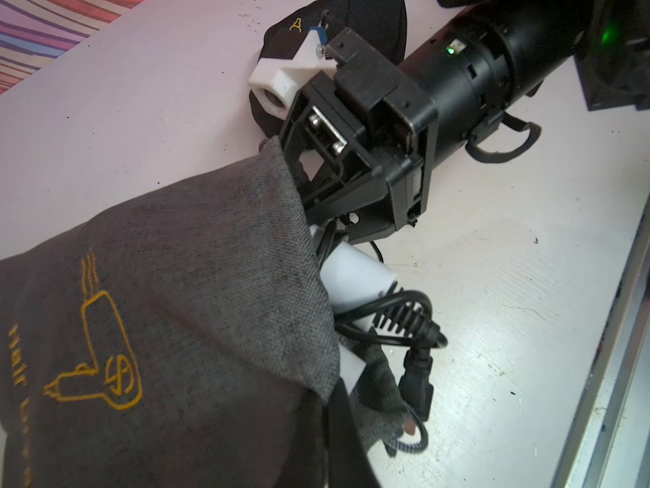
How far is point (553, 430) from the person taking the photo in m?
0.21

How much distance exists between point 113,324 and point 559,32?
261mm

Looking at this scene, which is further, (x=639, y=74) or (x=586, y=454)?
(x=586, y=454)

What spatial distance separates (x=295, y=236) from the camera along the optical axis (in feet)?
0.34

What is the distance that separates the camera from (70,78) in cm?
36.4

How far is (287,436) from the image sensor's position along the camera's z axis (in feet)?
0.31

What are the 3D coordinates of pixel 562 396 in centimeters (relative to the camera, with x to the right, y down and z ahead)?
(19.2, 11.5, 22.3)

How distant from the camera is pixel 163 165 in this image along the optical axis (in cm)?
30.8

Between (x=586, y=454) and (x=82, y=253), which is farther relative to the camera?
(x=586, y=454)

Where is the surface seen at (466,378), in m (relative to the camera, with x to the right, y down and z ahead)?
(0.117, 0.104, 0.228)

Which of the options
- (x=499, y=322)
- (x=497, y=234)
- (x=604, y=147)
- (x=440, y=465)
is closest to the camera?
(x=440, y=465)

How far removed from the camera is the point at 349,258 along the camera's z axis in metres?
0.13

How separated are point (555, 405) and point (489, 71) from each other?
0.794ft

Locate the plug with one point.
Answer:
[418, 379]

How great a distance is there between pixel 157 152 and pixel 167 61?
0.15 metres

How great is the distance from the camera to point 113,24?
1.323 feet

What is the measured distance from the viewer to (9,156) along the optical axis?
0.32 meters

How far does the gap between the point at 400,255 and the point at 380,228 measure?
109 millimetres
